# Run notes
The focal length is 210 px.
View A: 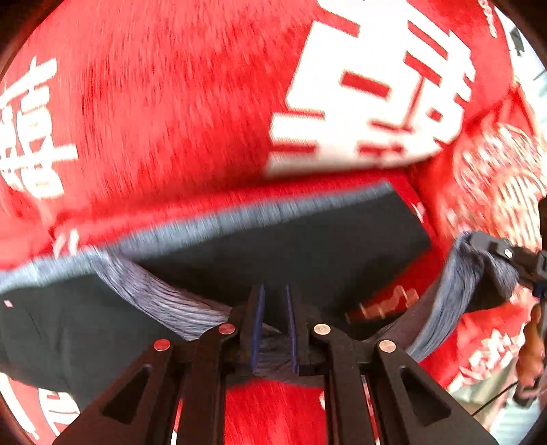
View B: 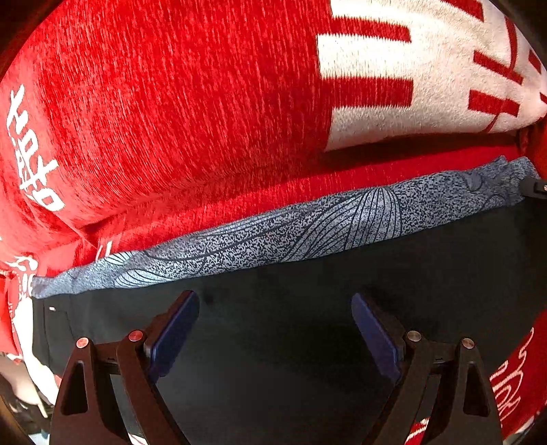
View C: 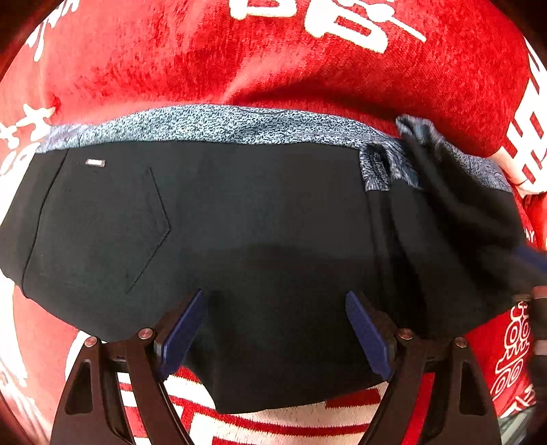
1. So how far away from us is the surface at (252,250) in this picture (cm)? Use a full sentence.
Looking through the camera, the surface at (252,250) is about 12.7cm away.
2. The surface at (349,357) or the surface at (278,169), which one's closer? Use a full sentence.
Comparing the surface at (278,169) with the surface at (349,357), the nearer to the camera is the surface at (349,357).
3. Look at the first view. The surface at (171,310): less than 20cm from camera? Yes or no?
Yes.
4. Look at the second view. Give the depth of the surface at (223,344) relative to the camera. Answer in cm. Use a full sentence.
The distance from the camera to the surface at (223,344) comes out to 11.4cm.
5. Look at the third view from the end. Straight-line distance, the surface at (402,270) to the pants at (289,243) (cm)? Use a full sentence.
The surface at (402,270) and the pants at (289,243) sit about 16.4cm from each other.
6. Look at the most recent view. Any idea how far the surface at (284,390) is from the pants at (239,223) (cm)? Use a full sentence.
Measured point to point, the surface at (284,390) and the pants at (239,223) are 10.8cm apart.
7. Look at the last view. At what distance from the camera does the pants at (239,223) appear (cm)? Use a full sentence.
The pants at (239,223) have a depth from the camera of 13.2cm.
